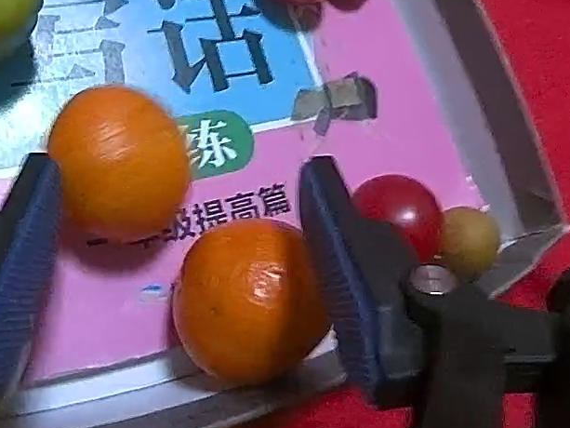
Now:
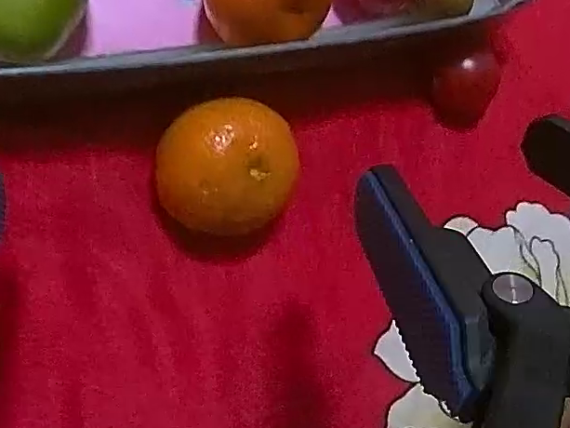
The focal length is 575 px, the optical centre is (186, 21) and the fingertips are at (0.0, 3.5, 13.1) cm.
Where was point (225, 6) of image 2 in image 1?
[206, 355]
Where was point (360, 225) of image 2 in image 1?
out of view
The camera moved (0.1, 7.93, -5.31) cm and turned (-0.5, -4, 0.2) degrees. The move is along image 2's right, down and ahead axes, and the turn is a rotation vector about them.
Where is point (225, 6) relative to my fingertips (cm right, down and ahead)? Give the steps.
Same point in image 1: (206, 355)
Lens distortion: too large to triangulate
Depth by eye ≈ 16.9 cm
Right of the camera = (x - centre x) × depth / focal length = (225 - 186) × 16.9 / 575 = 1.1 cm
Down from the camera = (y - centre y) × depth / focal length = (6 - 21) × 16.9 / 575 = -0.4 cm
From the fingertips = (right, down, depth) - fingertips = (1.1, -0.4, 16.9) - (0.0, 3.5, 13.1) = (1.1, -3.9, 3.8) cm
Between the fingers? no
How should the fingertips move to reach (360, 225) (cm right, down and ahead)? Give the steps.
Same point in image 1: out of view, so can't triangulate
Depth by eye ≈ 11.5 cm
Right of the camera ≈ 3.8 cm
Down from the camera ≈ 4.4 cm
From the fingertips = (right, down, depth) - fingertips = (3.8, 4.4, 11.5) - (0.0, 3.5, 13.1) = (3.8, 0.9, -1.6) cm
Between the fingers? maybe
